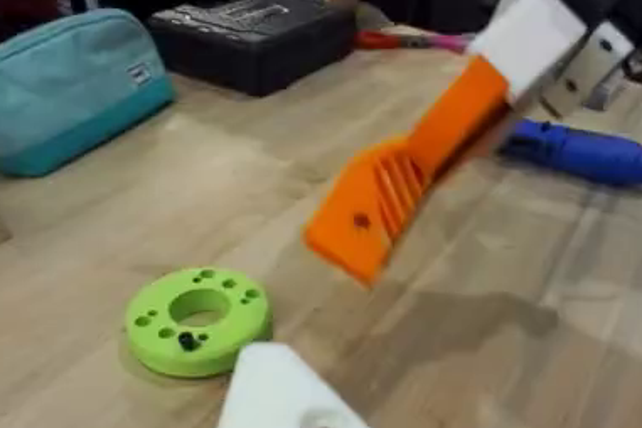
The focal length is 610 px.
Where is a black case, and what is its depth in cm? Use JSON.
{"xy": [260, 41], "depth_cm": 68.5}
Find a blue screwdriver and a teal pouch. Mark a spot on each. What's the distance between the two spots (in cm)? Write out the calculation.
Blue screwdriver: at (604, 159), depth ≈ 59.7 cm
Teal pouch: at (54, 91), depth ≈ 54.0 cm
Gap across the image ≈ 50.4 cm
Depth gap = 59.7 - 54.0 = 5.7 cm
Straight-line distance = √(gap across the image² + depth gap²) = √(50.4² + 5.7²) = 50.7 cm
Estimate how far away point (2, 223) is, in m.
0.454
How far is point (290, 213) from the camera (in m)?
0.525
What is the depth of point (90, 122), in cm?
56.9
